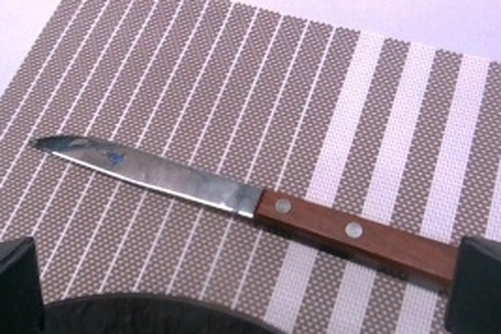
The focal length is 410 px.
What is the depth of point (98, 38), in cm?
20.2
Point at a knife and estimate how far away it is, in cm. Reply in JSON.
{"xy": [351, 235], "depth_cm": 14.7}
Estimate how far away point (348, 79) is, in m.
0.181
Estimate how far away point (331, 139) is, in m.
0.171
